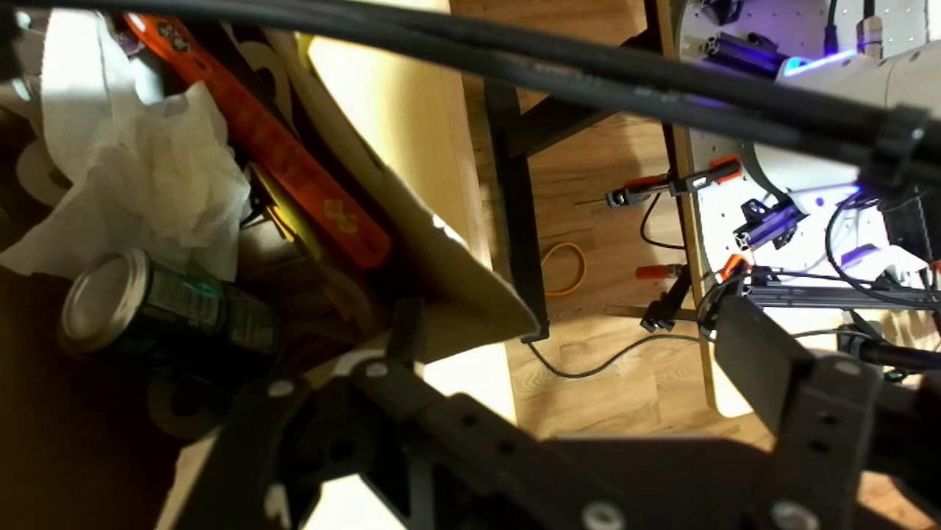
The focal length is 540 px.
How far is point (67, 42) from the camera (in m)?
0.28
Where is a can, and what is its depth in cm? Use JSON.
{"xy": [155, 319], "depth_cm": 26.4}
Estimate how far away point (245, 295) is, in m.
0.33
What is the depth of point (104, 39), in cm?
28.4
